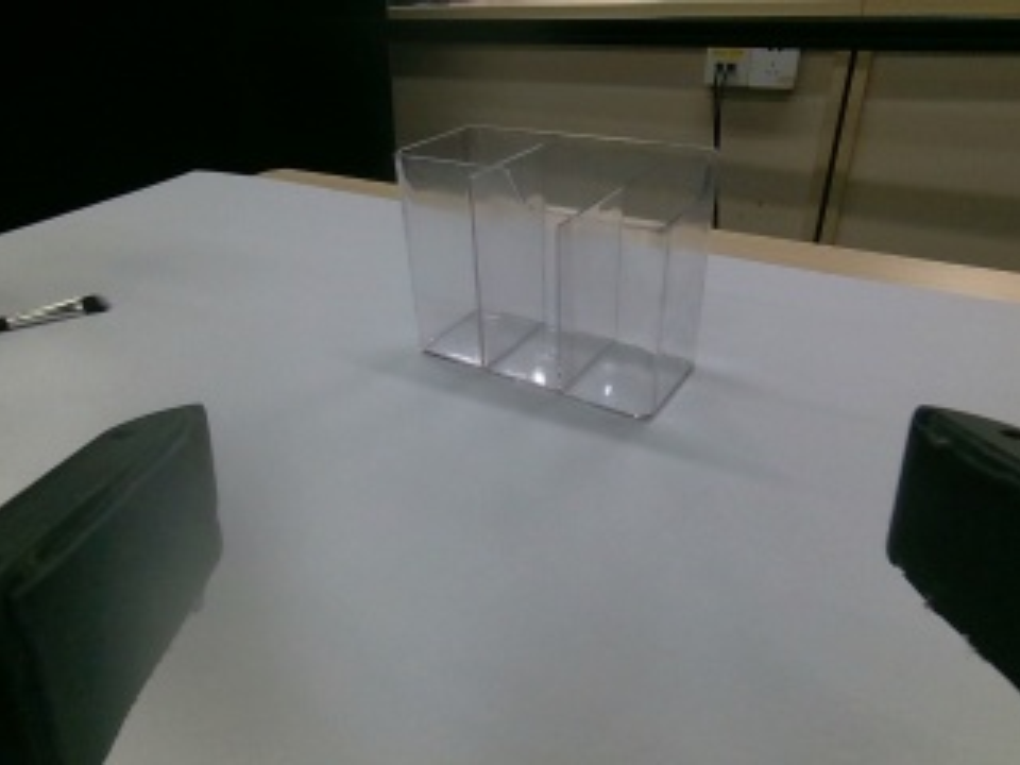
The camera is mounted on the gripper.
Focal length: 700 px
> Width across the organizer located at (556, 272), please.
131mm.
